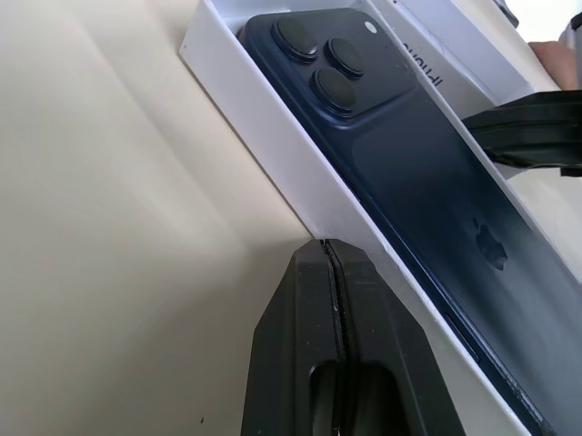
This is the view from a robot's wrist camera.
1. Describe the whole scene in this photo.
A dark blue smartphone with its cameras and logo facing up lies in an open white box on a pale, cream-colored surface. A black gripper finger reaches in from the bottom, and another black finger is on the far side of the box. Part of a hand is visible near the upper right edge.
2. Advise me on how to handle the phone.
Grip it gently and avoid scratching the lenses.
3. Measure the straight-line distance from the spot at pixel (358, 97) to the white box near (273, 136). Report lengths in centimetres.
Around 3.2 centimetres
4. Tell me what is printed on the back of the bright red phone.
The phone is dark blue, not red; it has an apple logo.
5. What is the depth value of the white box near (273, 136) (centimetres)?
Around 10.1 centimetres
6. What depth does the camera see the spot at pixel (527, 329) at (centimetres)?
Around 10.4 centimetres
